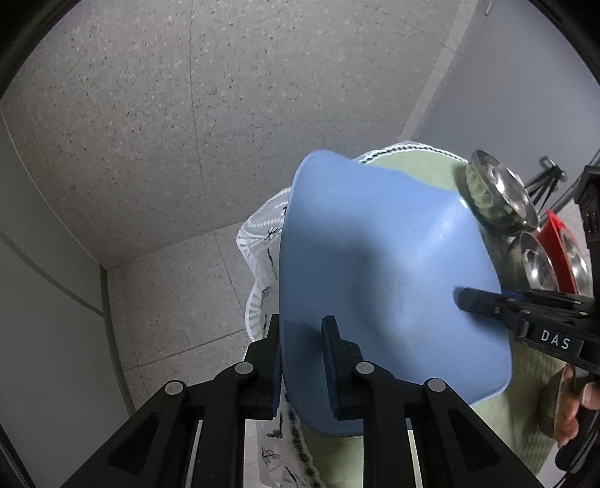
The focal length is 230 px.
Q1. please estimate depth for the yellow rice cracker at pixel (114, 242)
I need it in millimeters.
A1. The camera can't see the yellow rice cracker from here.

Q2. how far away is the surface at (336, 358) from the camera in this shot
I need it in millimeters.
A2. The surface at (336, 358) sits about 84 mm away.

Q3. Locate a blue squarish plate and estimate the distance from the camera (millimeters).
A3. (392, 286), 187 mm

